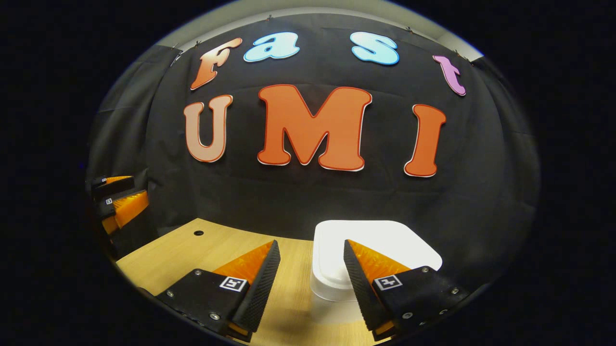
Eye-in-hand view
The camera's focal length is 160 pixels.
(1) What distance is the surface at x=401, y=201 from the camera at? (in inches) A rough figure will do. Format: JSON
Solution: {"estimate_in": 19}
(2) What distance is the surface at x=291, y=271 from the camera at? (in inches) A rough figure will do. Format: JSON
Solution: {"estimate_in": 16}
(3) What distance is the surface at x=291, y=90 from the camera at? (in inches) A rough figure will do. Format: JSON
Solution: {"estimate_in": 15}
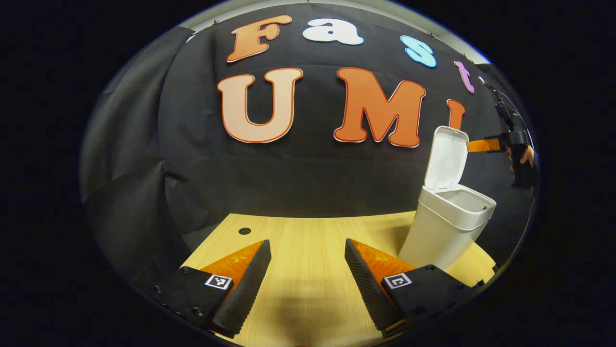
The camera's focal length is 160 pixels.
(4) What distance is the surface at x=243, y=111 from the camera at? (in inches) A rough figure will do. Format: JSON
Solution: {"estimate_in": 18}
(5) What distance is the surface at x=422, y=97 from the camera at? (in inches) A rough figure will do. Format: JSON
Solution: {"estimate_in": 16}
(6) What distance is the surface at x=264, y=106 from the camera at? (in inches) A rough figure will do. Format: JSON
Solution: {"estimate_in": 18}
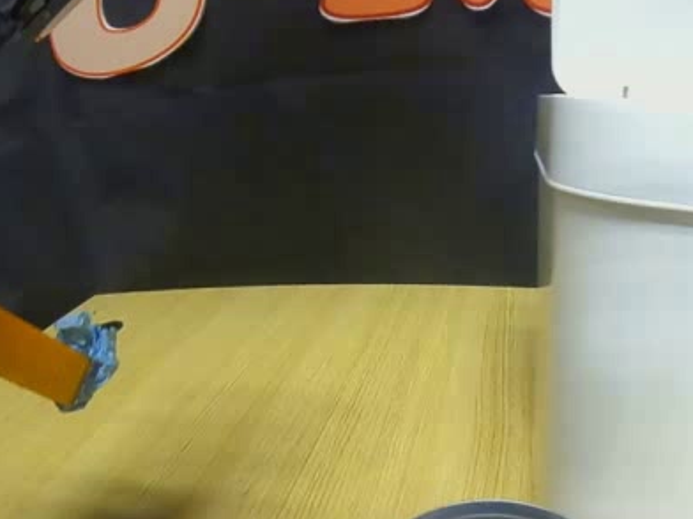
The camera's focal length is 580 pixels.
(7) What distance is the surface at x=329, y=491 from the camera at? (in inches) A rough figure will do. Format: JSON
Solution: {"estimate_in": 13}
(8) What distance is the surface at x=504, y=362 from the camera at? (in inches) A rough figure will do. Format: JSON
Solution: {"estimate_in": 18}
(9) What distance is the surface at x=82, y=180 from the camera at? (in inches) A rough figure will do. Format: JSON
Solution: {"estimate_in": 23}
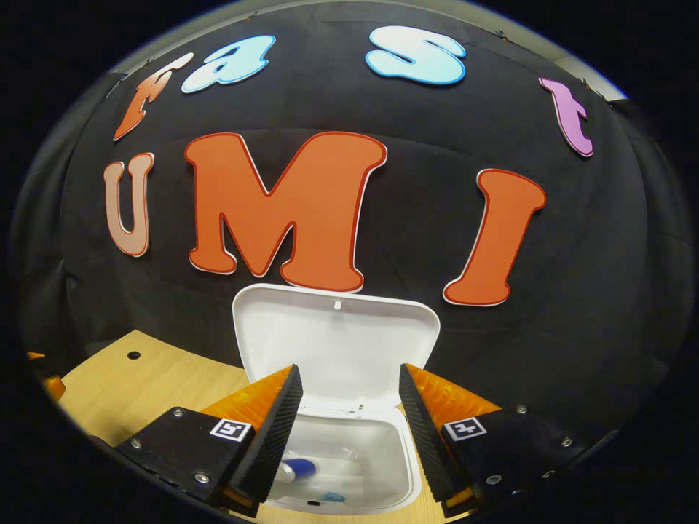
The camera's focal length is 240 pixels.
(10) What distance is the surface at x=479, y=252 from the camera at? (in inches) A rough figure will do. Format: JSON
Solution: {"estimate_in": 14}
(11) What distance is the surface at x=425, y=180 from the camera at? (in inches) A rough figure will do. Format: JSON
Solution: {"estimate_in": 12}
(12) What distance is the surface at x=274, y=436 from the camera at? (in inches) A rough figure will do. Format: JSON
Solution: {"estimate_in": 3}
